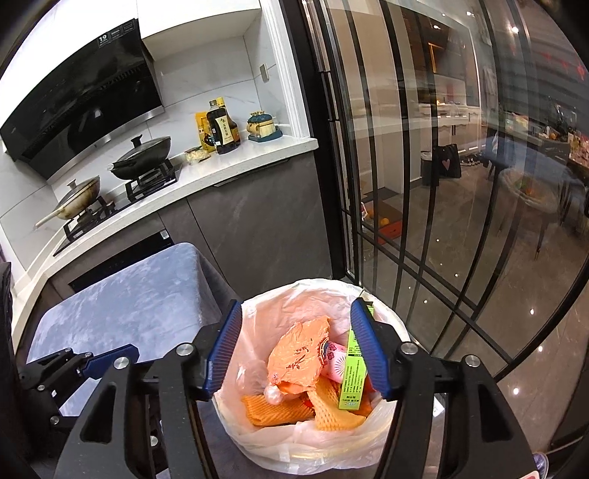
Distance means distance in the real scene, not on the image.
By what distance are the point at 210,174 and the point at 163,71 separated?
0.842 m

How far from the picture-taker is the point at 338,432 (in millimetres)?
183

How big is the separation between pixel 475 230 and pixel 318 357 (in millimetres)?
426

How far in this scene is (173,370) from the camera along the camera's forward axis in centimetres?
6.1

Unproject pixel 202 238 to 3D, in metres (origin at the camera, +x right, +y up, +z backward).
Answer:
(-0.352, 0.004, -0.828)

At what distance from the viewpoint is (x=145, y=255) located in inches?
29.70

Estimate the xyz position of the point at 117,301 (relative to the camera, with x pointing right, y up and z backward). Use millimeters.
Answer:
(-384, -129, -376)

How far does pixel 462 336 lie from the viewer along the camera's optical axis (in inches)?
20.06

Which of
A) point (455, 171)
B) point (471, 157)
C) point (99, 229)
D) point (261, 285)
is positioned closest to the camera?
point (471, 157)

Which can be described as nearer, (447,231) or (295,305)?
(295,305)

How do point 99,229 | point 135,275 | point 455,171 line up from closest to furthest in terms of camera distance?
point 455,171 → point 135,275 → point 99,229

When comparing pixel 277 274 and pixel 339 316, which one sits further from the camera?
pixel 277 274

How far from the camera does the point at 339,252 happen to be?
46.09 inches

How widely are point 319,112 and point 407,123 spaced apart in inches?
17.26

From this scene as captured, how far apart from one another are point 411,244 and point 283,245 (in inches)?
21.34

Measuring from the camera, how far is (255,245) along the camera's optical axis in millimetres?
941

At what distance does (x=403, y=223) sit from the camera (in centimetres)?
63.3

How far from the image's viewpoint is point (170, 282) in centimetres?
39.6

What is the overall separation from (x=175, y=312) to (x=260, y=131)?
35.03 inches

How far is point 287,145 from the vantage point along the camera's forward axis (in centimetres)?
81.6

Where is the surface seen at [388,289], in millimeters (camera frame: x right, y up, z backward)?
(382, -202, -866)

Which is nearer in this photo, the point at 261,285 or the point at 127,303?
the point at 127,303
